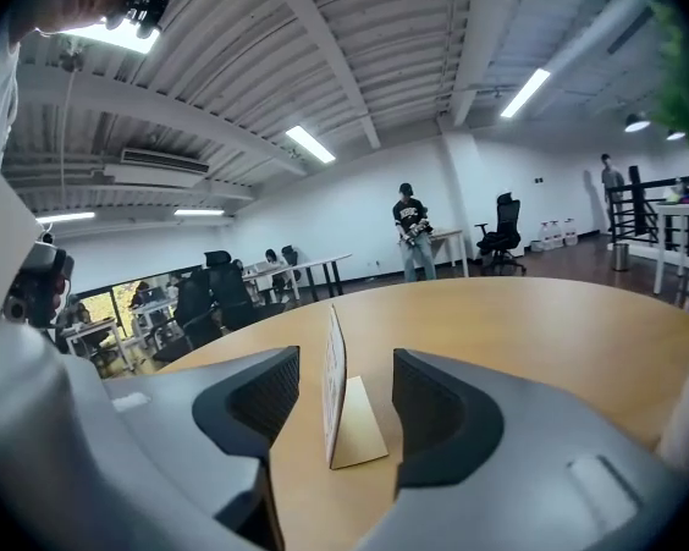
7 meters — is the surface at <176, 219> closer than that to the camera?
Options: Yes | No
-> Yes
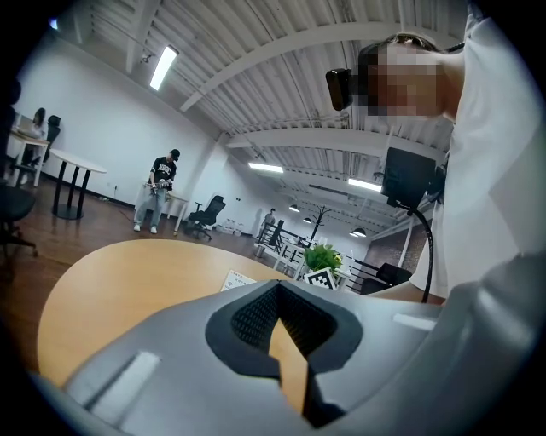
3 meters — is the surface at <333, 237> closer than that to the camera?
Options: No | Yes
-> No
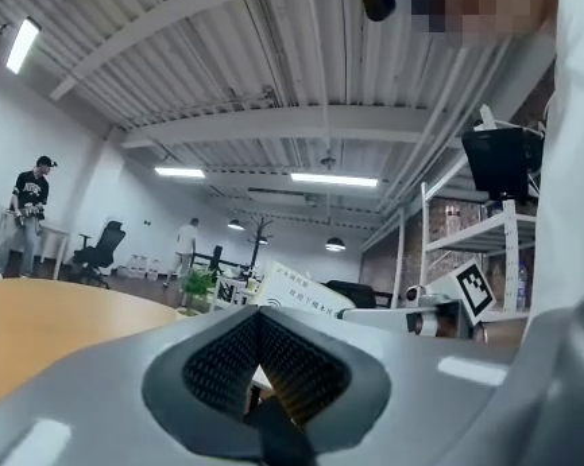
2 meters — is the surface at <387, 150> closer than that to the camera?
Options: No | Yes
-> No
